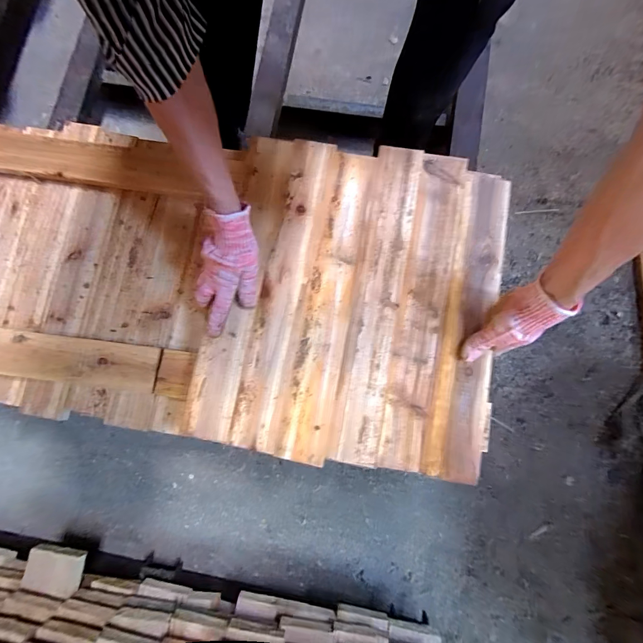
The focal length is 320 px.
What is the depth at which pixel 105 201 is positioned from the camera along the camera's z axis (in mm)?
576

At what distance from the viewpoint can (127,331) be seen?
53.4cm

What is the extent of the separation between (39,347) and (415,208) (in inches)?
24.93

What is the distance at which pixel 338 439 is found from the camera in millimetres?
464

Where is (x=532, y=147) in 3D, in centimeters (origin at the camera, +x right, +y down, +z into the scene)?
(54.2, -44.5, 83.2)

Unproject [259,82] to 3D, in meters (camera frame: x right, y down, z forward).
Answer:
(-0.139, -0.538, 0.731)

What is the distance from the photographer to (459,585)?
0.658 meters

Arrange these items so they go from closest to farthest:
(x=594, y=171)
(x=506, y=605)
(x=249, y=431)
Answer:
(x=249, y=431), (x=506, y=605), (x=594, y=171)

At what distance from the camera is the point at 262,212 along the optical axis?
518 millimetres

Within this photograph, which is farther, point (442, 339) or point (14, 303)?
point (14, 303)

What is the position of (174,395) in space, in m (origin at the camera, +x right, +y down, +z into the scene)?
(-0.229, 0.115, 0.506)

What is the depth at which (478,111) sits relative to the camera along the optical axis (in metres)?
0.734

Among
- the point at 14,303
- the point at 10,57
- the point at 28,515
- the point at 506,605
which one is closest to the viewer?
the point at 14,303

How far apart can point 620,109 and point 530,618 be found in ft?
3.997

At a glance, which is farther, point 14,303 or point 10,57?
point 10,57

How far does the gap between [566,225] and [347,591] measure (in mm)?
964

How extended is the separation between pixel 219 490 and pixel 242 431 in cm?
32.6

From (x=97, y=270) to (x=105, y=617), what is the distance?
1.722 feet

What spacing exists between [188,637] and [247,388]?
1.129 ft

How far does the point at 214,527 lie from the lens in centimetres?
68.6

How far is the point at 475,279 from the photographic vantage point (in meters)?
0.499

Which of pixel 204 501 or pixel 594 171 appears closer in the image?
pixel 204 501

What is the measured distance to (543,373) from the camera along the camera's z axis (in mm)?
732
